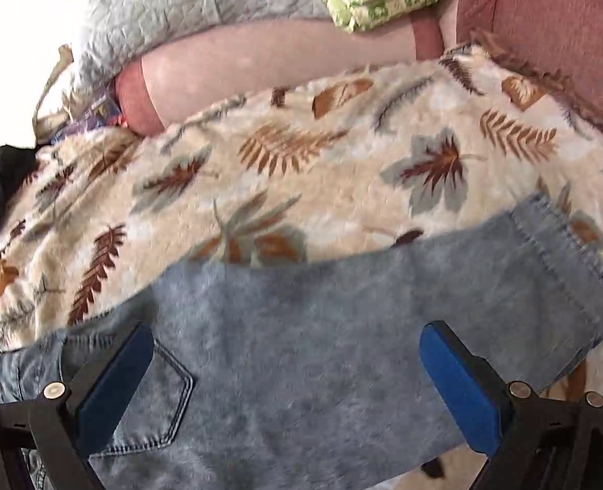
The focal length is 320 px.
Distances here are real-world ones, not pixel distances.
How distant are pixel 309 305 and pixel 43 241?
0.437m

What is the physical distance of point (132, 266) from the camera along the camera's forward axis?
1.163 feet

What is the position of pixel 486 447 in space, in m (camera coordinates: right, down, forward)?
(0.050, 0.055, 0.061)

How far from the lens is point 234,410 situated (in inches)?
8.51

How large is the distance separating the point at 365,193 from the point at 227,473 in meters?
0.318

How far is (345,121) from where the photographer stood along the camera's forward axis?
0.464 metres

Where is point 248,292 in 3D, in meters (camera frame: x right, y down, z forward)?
(-0.044, 0.040, 0.263)

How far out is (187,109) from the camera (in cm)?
61.8

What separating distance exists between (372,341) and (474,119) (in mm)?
389

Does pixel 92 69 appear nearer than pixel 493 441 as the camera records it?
No

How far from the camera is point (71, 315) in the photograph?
0.315 metres

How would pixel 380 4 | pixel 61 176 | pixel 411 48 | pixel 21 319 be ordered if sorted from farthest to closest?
pixel 411 48 > pixel 61 176 > pixel 380 4 > pixel 21 319

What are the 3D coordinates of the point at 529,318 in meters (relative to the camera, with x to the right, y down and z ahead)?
(0.193, 0.064, 0.212)

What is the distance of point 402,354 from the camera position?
225 mm

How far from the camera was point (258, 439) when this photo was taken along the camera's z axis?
0.200 m

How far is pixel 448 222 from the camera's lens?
0.315 metres

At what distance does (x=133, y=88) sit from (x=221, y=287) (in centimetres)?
58.8

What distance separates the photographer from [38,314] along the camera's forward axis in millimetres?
303

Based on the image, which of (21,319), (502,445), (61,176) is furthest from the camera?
(61,176)

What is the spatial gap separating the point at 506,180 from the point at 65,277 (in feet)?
1.992

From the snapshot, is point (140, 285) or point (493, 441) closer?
point (493, 441)

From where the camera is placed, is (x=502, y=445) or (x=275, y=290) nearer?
(x=502, y=445)

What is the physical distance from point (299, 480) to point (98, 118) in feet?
2.561
